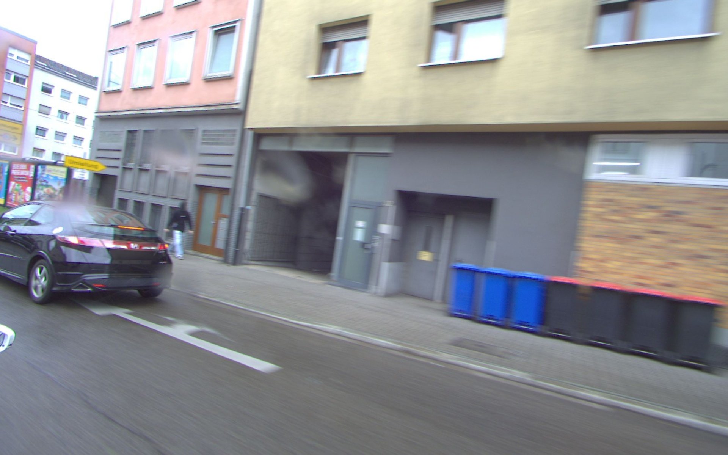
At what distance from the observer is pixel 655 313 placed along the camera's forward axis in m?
5.83

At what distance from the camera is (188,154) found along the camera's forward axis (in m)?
14.0

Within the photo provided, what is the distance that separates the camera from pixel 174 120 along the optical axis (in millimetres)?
13938

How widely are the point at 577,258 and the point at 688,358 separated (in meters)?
2.13

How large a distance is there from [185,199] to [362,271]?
7.49 m

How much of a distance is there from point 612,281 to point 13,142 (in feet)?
78.5

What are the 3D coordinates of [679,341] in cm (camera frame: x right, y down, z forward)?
(482, 153, 575)

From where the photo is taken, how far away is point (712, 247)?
6.03 metres

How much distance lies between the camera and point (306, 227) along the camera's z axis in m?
14.2

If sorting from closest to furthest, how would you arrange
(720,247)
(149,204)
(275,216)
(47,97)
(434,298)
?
1. (720,247)
2. (434,298)
3. (275,216)
4. (149,204)
5. (47,97)

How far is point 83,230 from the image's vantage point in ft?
17.2

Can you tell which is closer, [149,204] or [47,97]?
[149,204]

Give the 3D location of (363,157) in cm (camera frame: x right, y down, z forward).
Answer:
(-7, -202, 983)

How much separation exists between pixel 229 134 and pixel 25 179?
16659 millimetres

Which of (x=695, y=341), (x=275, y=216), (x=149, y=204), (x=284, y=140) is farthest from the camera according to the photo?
(x=149, y=204)

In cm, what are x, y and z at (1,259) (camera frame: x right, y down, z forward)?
(-570, 34, 586)

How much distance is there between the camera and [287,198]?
1316 cm

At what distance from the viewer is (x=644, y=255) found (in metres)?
6.47

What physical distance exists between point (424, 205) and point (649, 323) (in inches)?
201

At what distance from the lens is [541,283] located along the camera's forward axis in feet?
22.0

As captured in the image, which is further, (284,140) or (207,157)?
(207,157)

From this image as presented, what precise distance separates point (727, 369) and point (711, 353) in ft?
2.54

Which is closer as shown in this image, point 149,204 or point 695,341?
point 695,341
